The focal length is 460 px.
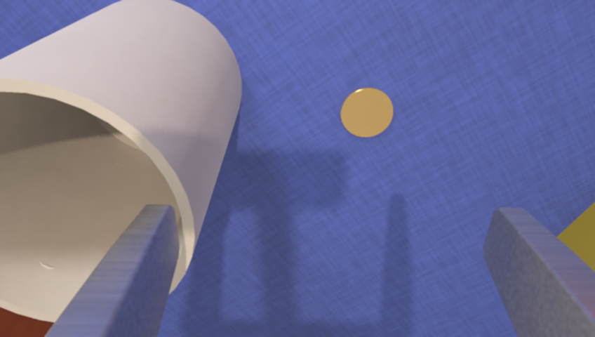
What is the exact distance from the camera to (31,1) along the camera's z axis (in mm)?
193

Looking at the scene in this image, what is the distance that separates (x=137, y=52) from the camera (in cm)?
13.3

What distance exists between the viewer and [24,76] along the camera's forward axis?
3.97 inches

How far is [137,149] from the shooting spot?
222 mm

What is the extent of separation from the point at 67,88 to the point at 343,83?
0.431 ft

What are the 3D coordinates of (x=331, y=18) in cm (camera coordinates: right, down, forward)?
(1.4, -6.4, 19.5)

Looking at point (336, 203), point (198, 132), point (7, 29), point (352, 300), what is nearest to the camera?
point (198, 132)

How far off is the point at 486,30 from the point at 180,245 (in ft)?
0.506

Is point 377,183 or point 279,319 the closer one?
point 377,183

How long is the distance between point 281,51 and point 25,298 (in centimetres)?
13.4

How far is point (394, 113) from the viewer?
21.6 cm

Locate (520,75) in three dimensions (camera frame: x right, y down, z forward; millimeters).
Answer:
(100, -42, 206)

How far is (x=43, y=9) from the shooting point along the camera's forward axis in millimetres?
194

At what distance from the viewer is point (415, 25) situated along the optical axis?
0.643 feet

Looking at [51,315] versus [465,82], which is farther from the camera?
[465,82]

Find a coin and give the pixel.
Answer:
(366, 111)

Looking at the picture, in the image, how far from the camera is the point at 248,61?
0.671 feet

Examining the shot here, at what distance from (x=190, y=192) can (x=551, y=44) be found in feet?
0.564

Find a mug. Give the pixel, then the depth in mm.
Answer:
[91,163], 195 mm
